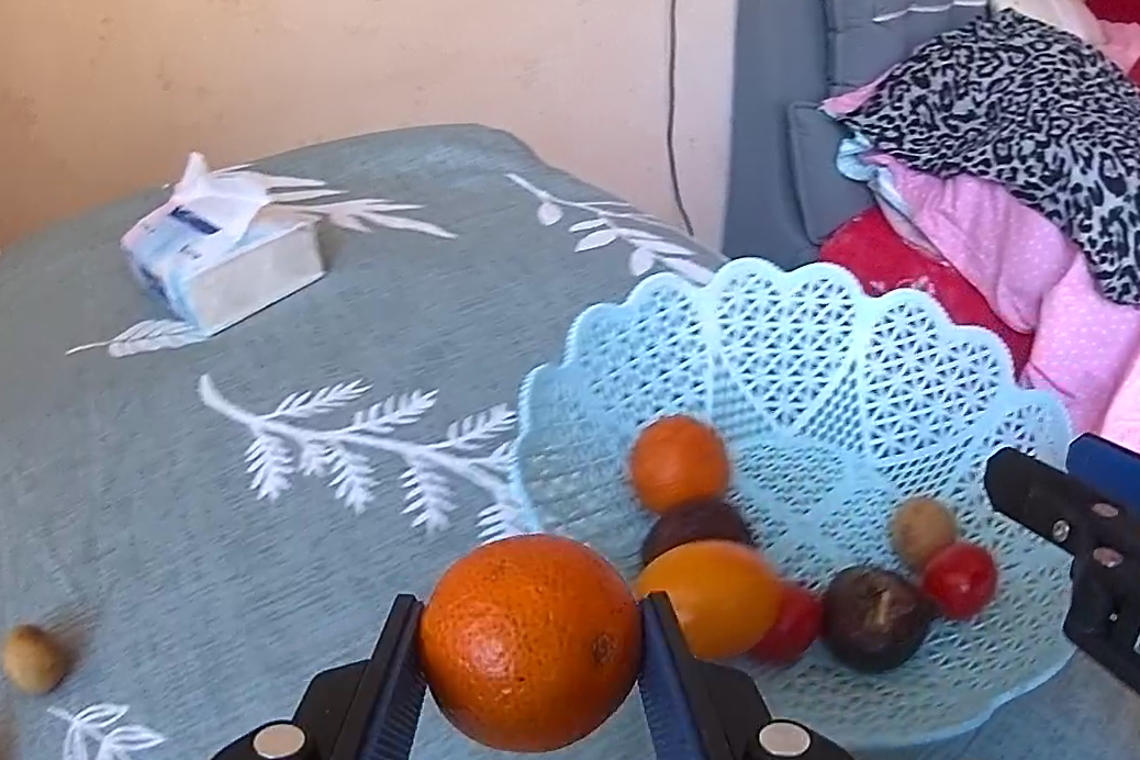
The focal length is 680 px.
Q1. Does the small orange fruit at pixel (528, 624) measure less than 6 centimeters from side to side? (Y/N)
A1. Y

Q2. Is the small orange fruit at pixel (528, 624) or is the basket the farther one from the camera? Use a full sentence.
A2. Between the basket and the small orange fruit at pixel (528, 624), the one that lies farther from the camera is the basket.

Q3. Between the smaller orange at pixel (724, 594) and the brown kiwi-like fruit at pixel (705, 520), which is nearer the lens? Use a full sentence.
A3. Measured from the camera, the closer of the brown kiwi-like fruit at pixel (705, 520) and the smaller orange at pixel (724, 594) is the smaller orange.

